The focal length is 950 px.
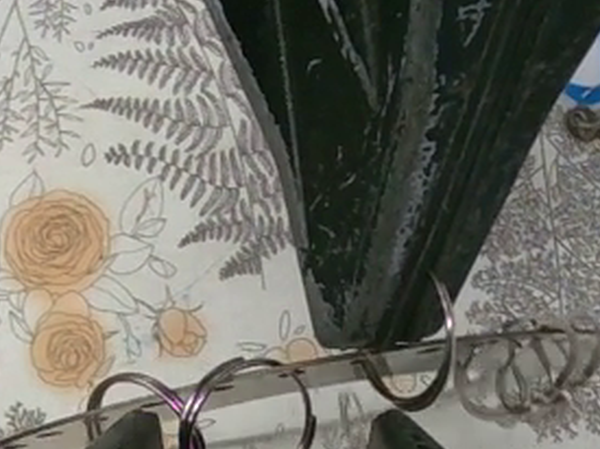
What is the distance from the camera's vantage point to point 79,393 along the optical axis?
32.3 centimetres

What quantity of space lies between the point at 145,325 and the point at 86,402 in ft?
0.111

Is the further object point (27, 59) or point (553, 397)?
point (27, 59)

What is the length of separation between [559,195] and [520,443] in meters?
0.097

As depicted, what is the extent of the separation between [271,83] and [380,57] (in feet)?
0.080

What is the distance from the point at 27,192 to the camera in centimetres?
34.9

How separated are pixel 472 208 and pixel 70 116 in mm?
260

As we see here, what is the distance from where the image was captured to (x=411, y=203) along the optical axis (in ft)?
0.408

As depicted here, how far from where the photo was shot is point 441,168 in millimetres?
123

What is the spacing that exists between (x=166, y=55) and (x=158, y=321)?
0.352 ft

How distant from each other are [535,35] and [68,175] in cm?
26.1

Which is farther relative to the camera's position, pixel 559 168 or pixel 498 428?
pixel 559 168

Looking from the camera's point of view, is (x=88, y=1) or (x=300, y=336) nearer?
(x=300, y=336)

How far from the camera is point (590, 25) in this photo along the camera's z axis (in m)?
0.121

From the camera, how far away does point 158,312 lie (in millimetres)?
336

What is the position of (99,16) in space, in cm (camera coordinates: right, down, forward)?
(-7.9, -8.1, 37.8)

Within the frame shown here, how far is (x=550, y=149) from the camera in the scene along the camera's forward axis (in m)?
0.371

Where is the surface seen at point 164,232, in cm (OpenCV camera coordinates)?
(-5.0, 0.3, 34.7)

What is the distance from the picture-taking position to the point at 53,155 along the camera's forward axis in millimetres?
355

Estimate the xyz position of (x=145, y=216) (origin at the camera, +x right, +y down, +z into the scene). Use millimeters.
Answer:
(-57, -2, 349)

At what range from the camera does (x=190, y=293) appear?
0.339 m
